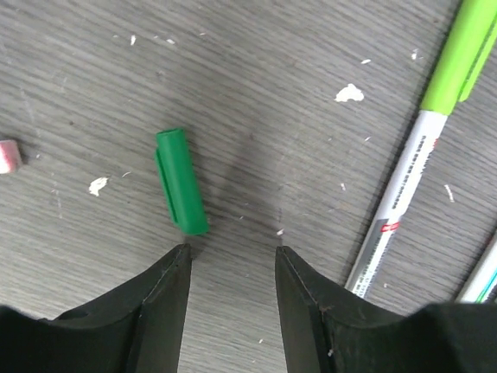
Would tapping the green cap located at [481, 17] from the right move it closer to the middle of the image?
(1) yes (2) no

(1)

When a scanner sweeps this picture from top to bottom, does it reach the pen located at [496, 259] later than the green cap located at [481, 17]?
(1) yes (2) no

(1)

